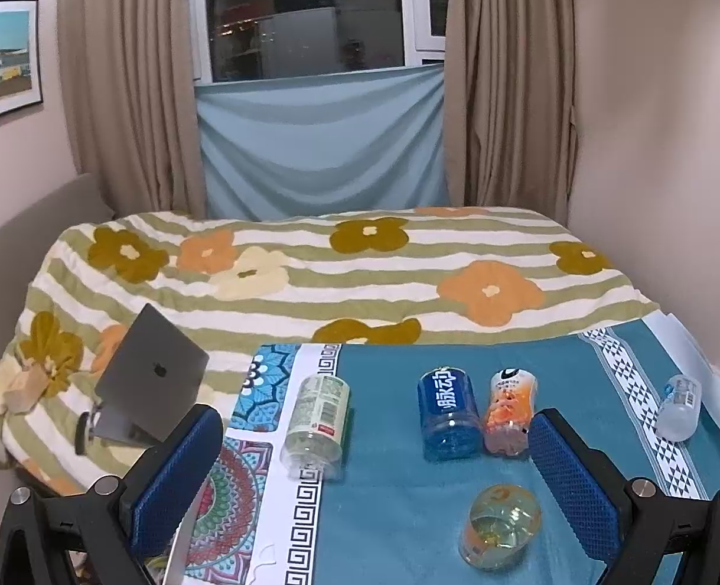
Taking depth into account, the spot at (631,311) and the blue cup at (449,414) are 70 cm apart.
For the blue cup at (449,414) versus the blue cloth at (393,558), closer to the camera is the blue cloth.
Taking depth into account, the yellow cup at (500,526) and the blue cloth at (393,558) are 11 cm apart.
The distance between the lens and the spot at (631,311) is 72 cm.
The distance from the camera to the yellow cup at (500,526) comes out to 23 cm.
